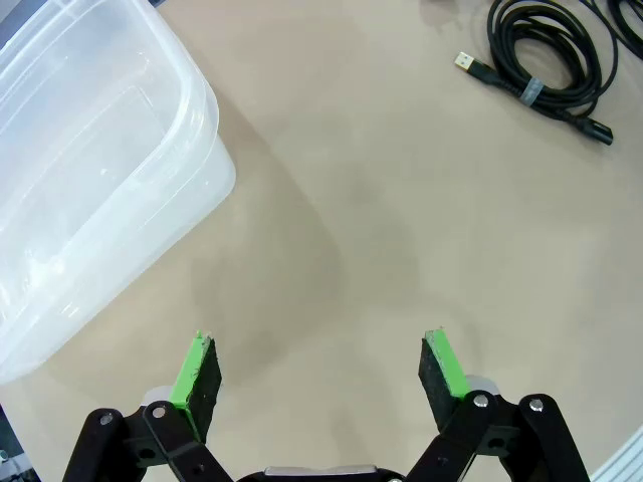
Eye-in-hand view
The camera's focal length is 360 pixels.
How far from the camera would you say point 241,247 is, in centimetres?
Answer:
around 25.4 cm
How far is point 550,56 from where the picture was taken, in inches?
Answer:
around 9.6 in
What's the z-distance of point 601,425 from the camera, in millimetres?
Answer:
around 206 mm
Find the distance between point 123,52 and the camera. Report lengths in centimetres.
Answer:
around 24.5 cm
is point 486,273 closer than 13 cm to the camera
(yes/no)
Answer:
no
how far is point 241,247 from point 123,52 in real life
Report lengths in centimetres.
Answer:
around 19.9 cm
